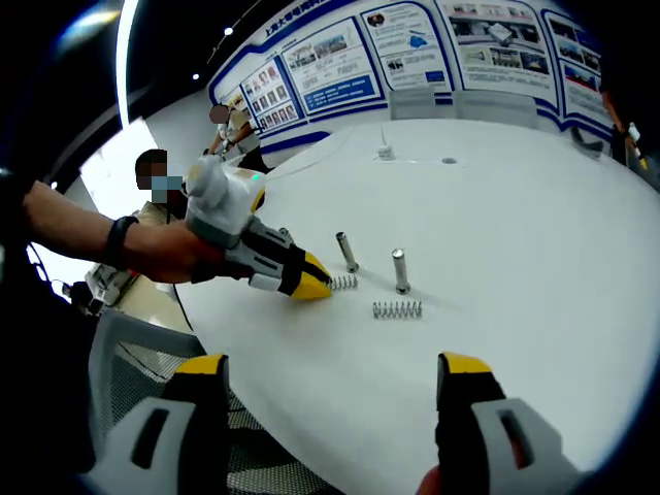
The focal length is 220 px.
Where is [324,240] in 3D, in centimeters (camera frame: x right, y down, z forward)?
(-1.6, -2.4, 35.4)

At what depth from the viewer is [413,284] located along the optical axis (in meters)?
0.239

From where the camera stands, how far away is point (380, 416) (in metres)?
0.146

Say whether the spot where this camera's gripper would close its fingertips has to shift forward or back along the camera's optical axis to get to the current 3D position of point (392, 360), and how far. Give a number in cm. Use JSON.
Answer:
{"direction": "forward", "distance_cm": 5.7}

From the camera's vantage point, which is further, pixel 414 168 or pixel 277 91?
pixel 277 91

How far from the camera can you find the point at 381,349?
0.195 m

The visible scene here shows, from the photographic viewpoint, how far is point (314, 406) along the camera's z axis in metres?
0.169

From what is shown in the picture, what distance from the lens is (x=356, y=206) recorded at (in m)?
0.401

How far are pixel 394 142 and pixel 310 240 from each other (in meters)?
0.506

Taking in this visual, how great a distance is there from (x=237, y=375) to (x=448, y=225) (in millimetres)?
350

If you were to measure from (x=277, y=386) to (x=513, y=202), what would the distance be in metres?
0.438

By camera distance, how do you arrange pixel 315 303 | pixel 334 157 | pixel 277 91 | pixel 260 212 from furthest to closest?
pixel 277 91
pixel 334 157
pixel 260 212
pixel 315 303

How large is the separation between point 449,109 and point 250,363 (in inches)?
90.44

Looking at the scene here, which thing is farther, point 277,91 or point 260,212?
point 277,91

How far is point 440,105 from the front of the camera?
59.60 inches

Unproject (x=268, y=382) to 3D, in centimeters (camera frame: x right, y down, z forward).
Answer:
(-7.2, 13.9, 20.1)

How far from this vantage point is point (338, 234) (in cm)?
25.4

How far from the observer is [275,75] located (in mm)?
2161

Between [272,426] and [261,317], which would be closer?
[272,426]

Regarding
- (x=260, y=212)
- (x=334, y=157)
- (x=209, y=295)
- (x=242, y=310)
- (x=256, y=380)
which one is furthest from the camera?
(x=334, y=157)

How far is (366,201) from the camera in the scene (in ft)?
1.322

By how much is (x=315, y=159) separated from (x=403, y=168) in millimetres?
396

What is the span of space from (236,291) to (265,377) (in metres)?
0.172

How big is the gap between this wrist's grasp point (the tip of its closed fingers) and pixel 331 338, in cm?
10.1

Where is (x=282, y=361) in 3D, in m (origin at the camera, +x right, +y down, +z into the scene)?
(-0.058, 0.118, 0.217)

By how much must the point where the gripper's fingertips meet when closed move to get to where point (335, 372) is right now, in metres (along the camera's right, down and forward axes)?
(-0.003, 0.053, 0.066)

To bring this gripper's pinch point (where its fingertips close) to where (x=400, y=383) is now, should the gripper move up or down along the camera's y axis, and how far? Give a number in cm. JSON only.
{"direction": "down", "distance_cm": 5.2}
